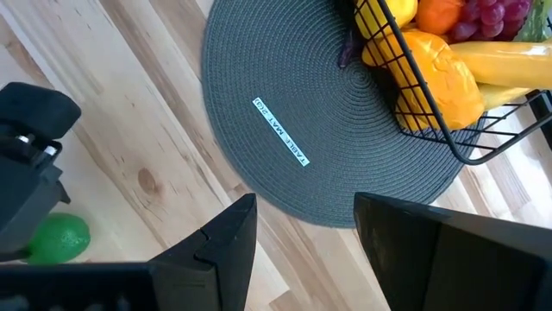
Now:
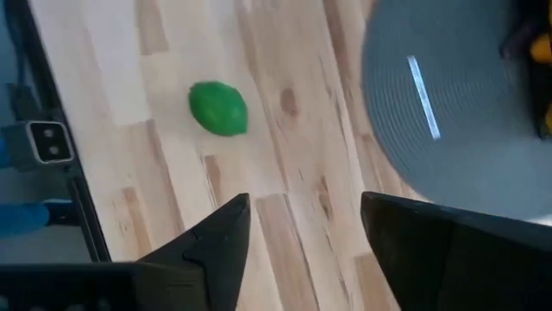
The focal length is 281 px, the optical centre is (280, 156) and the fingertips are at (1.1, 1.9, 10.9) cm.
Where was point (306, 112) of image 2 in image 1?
[169, 184]
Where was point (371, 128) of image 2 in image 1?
[239, 177]
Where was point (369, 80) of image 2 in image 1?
[221, 134]
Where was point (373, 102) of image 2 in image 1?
[232, 152]
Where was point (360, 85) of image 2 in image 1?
[215, 141]
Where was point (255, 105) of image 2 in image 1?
[114, 196]
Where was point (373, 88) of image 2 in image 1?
[227, 140]
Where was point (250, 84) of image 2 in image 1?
[101, 178]
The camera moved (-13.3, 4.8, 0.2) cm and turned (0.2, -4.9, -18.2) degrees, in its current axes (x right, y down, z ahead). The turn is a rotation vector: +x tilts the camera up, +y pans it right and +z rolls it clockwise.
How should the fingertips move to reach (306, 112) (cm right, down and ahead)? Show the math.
Match in image 1: (169, 184)
Lens distortion: small
Without the rotation = (169, 184) rotated by (-0.2, 4.9, 18.2) degrees = (192, 153)
Shift in x = 192 − 306 = -114 px
Pixels from centre = 192 − 280 = -88 px
Depth = (focal length × move right − pixels from centre × move ahead) / shift = (281 × (-13.3) − (-88) × 0.2) / (-114) = (-3737.3 − (-17.6)) / (-114) = -3719.7 / (-114) = 32.6 cm
Right of the camera = (x − centre x) × depth / focal length = (306 − 280) × 32.6 / 281 = 3.0 cm
Down from the camera = (y − centre y) × depth / focal length = (112 − 156) × 32.6 / 281 = -5.1 cm
Offset = (right, down, depth) − fingertips = (3.0, -5.1, 32.6) − (1.1, 1.9, 10.9) = (1.9, -7.0, 21.7) cm
Between the fingers? no
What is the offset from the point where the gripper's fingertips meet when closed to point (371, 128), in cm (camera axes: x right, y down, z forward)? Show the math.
Match in image 1: (239, 177)
Lens distortion: small
Without the rotation = (239, 177) rotated by (-0.2, 4.9, 18.2) degrees = (258, 168)
Shift in x = 258 − 371 = -113 px
Pixels from centre = 258 − 280 = -22 px
Depth = (focal length × move right − pixels from centre × move ahead) / shift = (281 × (-13.3) − (-22) × 0.2) / (-113) = (-3737.3 − (-4.4)) / (-113) = -3732.9 / (-113) = 33.0 cm
Right of the camera = (x − centre x) × depth / focal length = (371 − 280) × 33.0 / 281 = 10.7 cm
Down from the camera = (y − centre y) × depth / focal length = (128 − 156) × 33.0 / 281 = -3.3 cm
Offset = (right, down, depth) − fingertips = (10.7, -3.3, 33.0) − (1.1, 1.9, 10.9) = (9.6, -5.2, 22.1) cm
Between the fingers? no
